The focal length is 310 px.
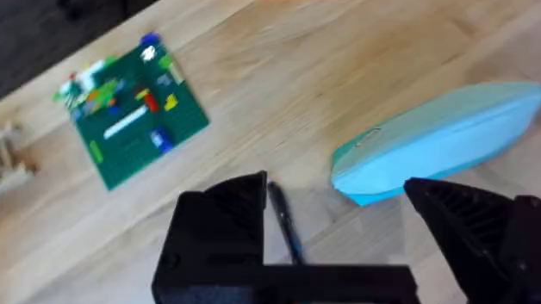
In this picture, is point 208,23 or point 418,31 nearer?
point 418,31

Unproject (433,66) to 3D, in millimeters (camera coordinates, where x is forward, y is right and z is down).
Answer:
(416, 214, -112)

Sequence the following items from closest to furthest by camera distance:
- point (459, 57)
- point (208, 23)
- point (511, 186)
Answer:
point (511, 186)
point (459, 57)
point (208, 23)

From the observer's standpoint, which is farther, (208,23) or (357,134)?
(208,23)

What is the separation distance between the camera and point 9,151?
0.44 m

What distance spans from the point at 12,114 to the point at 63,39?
1278mm

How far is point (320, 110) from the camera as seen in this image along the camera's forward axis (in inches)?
16.38

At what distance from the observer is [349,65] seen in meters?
0.43

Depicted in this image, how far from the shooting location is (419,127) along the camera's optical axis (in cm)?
31.1

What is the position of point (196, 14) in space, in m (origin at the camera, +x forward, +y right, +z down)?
(0.463, -0.109, -0.203)

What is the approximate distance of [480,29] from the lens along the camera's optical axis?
42.1 cm

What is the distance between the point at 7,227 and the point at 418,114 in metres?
0.54

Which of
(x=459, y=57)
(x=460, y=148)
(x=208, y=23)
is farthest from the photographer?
(x=208, y=23)

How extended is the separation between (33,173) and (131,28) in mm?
249

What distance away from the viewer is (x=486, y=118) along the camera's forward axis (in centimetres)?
30.6

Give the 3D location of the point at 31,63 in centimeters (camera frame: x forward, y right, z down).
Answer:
(146.6, -112.5, -41.7)

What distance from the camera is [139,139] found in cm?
42.4

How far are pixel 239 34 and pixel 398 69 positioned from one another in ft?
0.73

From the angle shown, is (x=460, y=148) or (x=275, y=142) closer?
(x=460, y=148)

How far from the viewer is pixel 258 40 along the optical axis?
1.463 feet

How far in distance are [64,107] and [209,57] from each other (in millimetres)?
223

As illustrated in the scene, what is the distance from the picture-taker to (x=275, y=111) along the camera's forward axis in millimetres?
421

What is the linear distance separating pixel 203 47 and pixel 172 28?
5.8cm
